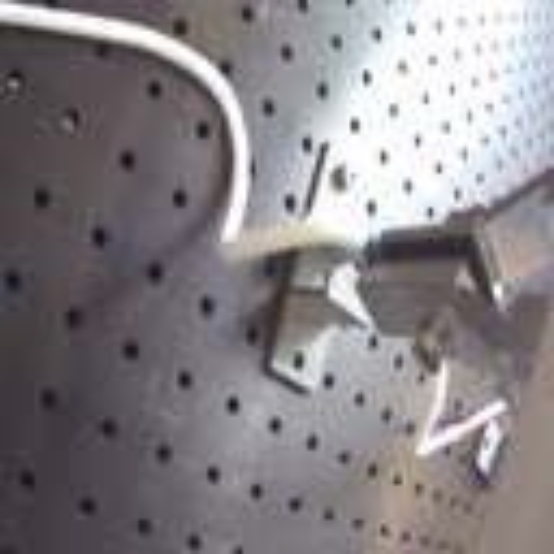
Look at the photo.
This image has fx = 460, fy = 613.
* **the spot at (41, 253) z-depth:** 14.6 cm.
* **the spot at (54, 183) compared to the spot at (235, 127), nearer:** The spot at (54, 183).
* **depth at the spot at (183, 274):** 17.9 cm.
* **sensor-to-spot at (32, 71) distance:** 14.2 cm.
* **the spot at (495, 452) camera range:** 32.4 cm.
* **the spot at (188, 521) camera distance:** 18.1 cm.
